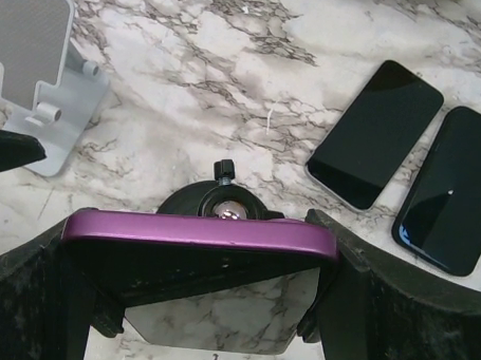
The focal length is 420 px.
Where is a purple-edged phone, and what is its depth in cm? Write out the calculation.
Position in the image: (209, 284)
Endpoints: (90, 277), (317, 288)
Size in the image = sqrt((317 - 90)^2 + (288 - 277)^2) = 227 px
Actual size ≈ 6.8 cm
Depth = focal length * actual size / size in the image = 420 * 6.8 / 227 = 12.6 cm
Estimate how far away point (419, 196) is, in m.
0.368
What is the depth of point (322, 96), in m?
0.399
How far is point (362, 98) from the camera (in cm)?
39.0
